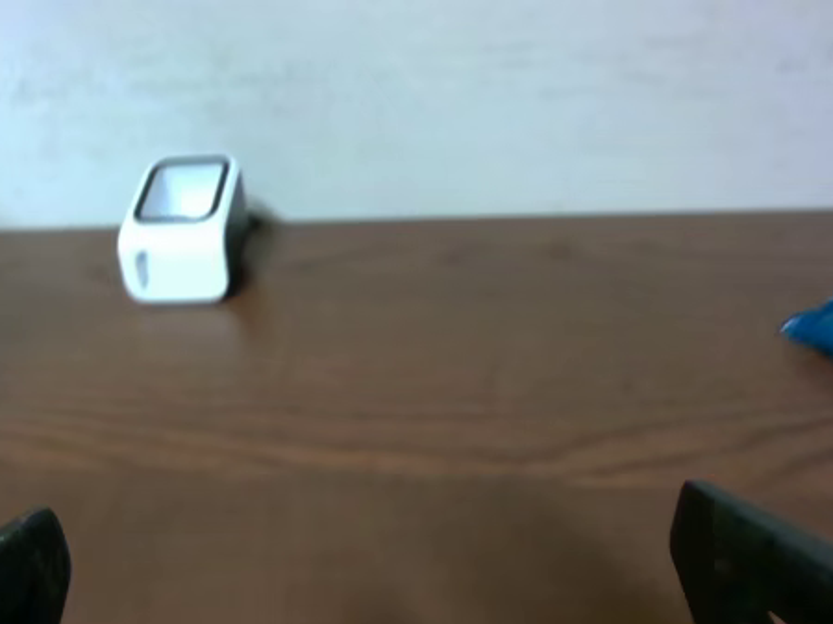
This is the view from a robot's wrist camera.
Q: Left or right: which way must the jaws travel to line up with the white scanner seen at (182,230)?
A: left
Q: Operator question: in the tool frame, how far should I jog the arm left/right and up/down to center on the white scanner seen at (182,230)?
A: 13.5cm to the left, then 5.1cm down
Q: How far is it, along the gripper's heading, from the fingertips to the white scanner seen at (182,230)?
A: 38.1cm
